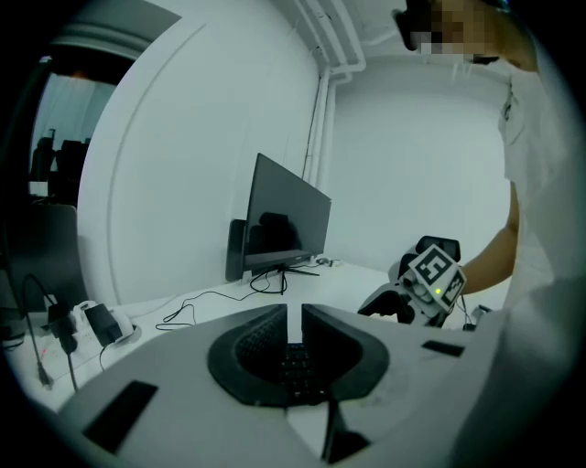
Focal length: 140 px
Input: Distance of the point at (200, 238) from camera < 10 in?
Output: No
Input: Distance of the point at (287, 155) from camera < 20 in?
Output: No
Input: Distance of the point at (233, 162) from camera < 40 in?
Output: Yes
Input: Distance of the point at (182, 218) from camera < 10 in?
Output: No
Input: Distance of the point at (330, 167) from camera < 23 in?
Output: No
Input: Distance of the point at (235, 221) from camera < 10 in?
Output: No
